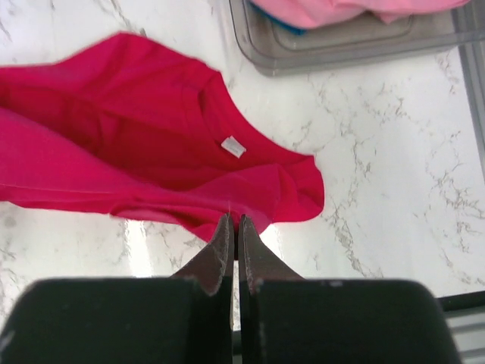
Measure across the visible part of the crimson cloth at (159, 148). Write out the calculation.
Real span ≈ 20.9 cm
Edges: (146, 219), (177, 53)
Apparent span = √((177 − 146)² + (219 − 53)²) = 169 px
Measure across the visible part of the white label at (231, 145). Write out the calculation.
Real span ≈ 2.7 cm
Edges: (225, 139), (241, 154)
Apparent span = √((241 − 225)² + (154 − 139)²) = 22 px
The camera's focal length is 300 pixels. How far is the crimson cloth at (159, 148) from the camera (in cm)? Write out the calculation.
Distance = focal length × real span ÷ apparent span = 300 × 20.9 ÷ 169 = 37.1 cm
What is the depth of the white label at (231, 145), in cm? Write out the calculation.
Distance = focal length × real span ÷ apparent span = 300 × 2.7 ÷ 22 = 36.8 cm
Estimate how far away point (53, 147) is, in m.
0.32
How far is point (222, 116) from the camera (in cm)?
36.5
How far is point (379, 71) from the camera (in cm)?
38.0
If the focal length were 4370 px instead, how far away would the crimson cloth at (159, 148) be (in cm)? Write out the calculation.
Distance = focal length × real span ÷ apparent span = 4370 × 20.9 ÷ 169 = 540.4 cm
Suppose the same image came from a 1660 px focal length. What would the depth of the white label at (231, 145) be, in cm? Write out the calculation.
Distance = focal length × real span ÷ apparent span = 1660 × 2.7 ÷ 22 = 203.7 cm
